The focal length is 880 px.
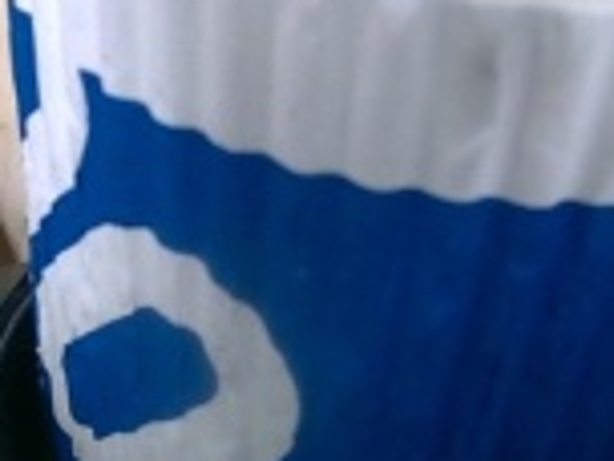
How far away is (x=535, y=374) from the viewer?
55 millimetres

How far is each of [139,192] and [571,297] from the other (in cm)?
2.7

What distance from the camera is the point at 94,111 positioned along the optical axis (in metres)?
0.054

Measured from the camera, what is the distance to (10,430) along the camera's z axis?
82 millimetres

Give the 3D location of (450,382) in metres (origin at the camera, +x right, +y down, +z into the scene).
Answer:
(0.009, 0.009, 0.054)

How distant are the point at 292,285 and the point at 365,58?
0.048ft

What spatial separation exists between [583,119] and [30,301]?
6.3 cm

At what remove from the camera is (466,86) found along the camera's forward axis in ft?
0.146

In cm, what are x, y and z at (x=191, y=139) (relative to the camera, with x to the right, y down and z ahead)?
(-0.7, -0.5, 5.0)

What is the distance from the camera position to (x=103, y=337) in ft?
0.204

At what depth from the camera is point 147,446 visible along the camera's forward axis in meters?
0.064

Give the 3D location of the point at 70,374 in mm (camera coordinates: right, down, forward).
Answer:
(-19, 11, 68)

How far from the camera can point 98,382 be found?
0.065 m

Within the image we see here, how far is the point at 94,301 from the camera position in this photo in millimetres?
61

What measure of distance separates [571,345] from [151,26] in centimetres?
3.1

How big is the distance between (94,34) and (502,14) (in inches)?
0.93

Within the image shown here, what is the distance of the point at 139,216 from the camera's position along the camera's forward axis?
0.180ft

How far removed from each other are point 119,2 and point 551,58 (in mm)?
23
